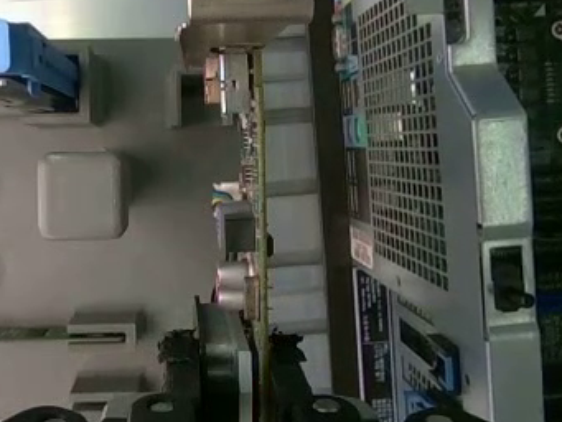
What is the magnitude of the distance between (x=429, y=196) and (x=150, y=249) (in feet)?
0.552

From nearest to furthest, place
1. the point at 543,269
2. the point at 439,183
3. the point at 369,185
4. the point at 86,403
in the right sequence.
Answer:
the point at 439,183, the point at 369,185, the point at 86,403, the point at 543,269

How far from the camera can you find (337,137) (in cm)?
34.7

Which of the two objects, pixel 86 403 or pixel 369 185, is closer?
pixel 369 185

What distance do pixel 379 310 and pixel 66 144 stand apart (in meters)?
0.191

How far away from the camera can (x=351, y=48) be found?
12.59 inches

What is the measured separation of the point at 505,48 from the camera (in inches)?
13.87

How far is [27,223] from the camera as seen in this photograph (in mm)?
340

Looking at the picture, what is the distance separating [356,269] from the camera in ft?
1.170

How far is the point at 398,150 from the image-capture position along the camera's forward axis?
0.877 ft

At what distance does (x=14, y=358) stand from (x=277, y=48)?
224 mm

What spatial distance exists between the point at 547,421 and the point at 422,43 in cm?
24.6

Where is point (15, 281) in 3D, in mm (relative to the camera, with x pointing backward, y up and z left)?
(-342, -39, 144)

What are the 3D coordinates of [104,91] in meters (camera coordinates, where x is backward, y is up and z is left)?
(-0.338, 0.064, 0.095)

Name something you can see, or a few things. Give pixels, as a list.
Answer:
- thin dark gpu [256,177]

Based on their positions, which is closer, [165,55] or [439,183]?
[439,183]

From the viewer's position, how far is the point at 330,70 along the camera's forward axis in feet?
1.120

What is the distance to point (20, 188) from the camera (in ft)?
1.106
